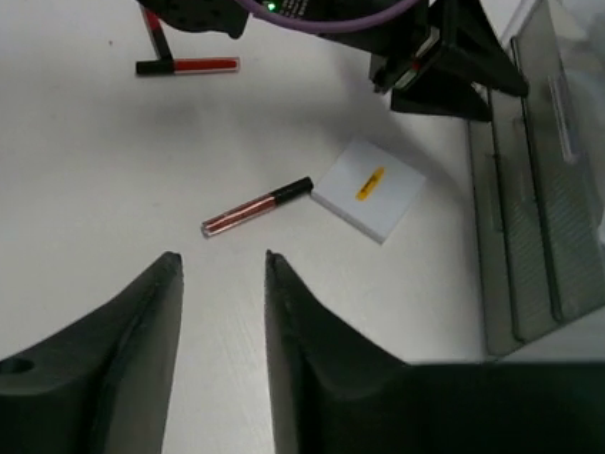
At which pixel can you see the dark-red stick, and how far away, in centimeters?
(254,207), 48.3 centimeters

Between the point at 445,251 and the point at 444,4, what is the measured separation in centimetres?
20.4

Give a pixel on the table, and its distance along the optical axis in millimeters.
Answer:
(219, 260), 468 millimeters

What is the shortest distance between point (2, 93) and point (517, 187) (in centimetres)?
47.3

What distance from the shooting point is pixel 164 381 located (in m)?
0.124

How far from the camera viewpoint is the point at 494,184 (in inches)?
18.56

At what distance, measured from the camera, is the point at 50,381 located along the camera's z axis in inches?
2.52

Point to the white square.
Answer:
(367, 189)

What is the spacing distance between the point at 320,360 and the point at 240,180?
0.432 metres

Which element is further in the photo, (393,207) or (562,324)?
(393,207)

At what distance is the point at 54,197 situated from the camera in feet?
1.558

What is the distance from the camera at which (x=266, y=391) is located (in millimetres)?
427

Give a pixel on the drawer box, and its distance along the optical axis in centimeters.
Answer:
(561,210), 36.8 centimeters

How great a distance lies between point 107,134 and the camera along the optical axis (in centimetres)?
50.9

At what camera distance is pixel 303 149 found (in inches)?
20.71

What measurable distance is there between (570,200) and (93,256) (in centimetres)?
35.6

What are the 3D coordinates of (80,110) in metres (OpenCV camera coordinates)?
(-0.214, -0.112, 0.518)

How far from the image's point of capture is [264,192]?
501mm

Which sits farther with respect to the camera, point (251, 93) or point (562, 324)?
point (251, 93)

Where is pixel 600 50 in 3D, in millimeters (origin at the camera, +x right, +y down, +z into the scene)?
(198, -118, 387)

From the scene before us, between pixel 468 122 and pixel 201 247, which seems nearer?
pixel 201 247
